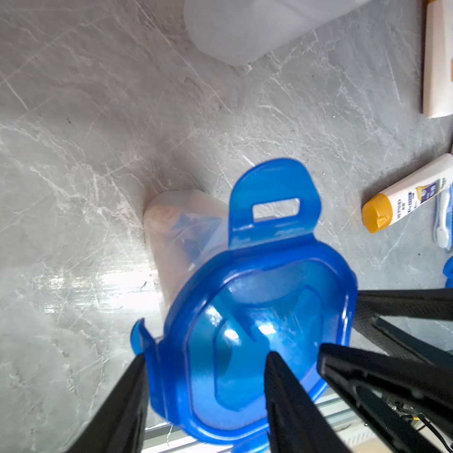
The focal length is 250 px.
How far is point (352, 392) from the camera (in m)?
0.092
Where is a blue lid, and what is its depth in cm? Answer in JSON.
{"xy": [270, 296], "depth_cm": 8.8}
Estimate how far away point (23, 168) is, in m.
0.177
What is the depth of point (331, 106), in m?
0.245
